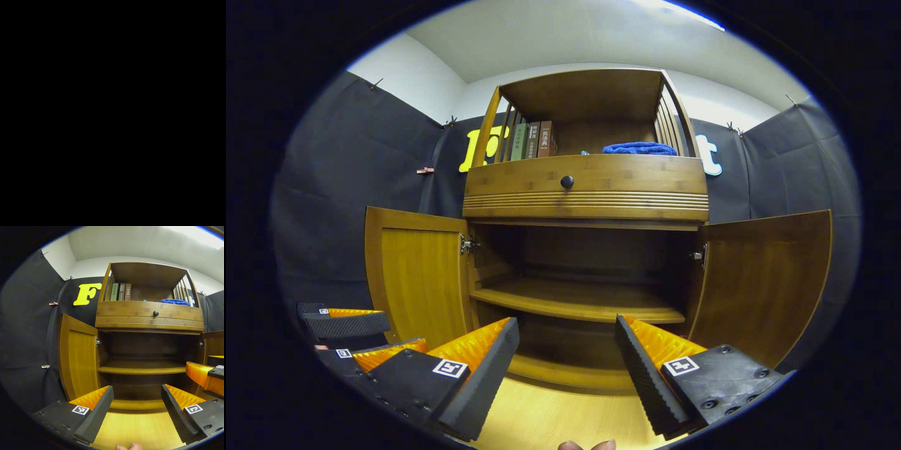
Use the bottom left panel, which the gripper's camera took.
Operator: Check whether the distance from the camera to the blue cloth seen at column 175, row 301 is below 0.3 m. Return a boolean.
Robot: false
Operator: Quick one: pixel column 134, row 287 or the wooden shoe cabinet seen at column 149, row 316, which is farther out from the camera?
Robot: pixel column 134, row 287
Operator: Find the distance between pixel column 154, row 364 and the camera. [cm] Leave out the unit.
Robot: 57.7
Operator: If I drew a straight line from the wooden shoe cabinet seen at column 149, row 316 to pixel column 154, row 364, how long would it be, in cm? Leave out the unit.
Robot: 36.0
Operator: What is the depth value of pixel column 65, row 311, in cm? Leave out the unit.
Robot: 97.3
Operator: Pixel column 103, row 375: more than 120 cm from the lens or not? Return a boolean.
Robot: false
